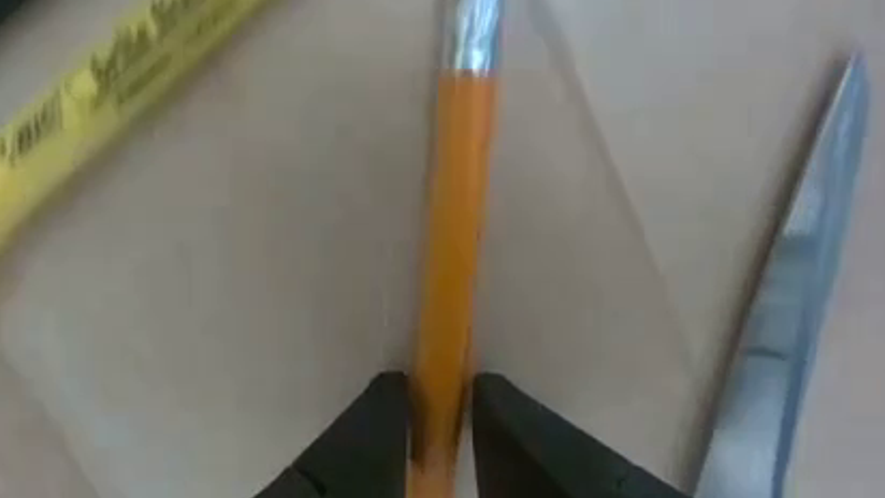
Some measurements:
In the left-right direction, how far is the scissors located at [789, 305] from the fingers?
Right by 48mm.
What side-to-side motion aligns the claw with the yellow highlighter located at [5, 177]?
Left by 54mm.
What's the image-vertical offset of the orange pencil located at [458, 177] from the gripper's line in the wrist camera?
Up by 37mm.
